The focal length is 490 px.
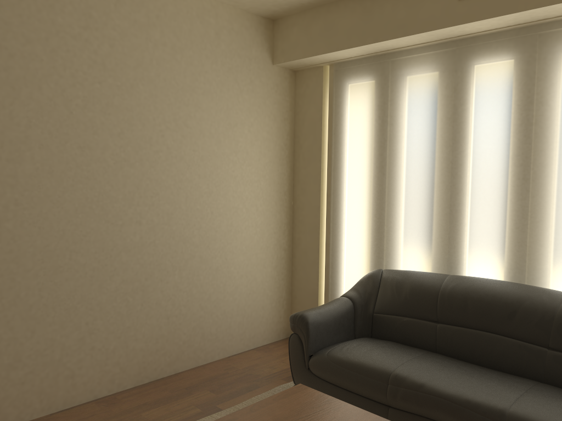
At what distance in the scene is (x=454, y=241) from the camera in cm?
359

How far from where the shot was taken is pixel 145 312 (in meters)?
3.65

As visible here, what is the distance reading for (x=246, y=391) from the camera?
3.58m

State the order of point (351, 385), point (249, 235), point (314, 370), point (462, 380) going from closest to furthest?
1. point (462, 380)
2. point (351, 385)
3. point (314, 370)
4. point (249, 235)

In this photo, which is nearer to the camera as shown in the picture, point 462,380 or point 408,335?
point 462,380

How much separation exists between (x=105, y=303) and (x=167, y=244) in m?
0.63

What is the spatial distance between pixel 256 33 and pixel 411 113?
1.56 meters

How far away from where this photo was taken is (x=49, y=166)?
3101 mm

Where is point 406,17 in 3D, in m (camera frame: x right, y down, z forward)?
(0.90, -1.38, 3.49)

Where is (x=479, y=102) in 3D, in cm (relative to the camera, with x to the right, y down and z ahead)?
(140, -76, 342)

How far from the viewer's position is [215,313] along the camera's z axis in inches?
163

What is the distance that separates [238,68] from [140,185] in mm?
1363

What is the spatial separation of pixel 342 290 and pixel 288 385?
102cm

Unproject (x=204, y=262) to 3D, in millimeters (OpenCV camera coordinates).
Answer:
(-633, 433, 4022)

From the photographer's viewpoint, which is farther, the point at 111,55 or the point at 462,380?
the point at 111,55

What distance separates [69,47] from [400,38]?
2.28 meters

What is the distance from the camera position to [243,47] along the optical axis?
4.19 meters

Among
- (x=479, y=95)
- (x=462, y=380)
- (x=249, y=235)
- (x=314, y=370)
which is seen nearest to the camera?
(x=462, y=380)

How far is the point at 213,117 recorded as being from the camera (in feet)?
13.1

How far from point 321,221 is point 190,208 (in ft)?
4.21

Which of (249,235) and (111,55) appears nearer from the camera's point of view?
(111,55)

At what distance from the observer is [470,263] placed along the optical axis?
3.51 m

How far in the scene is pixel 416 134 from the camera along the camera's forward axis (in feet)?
12.4
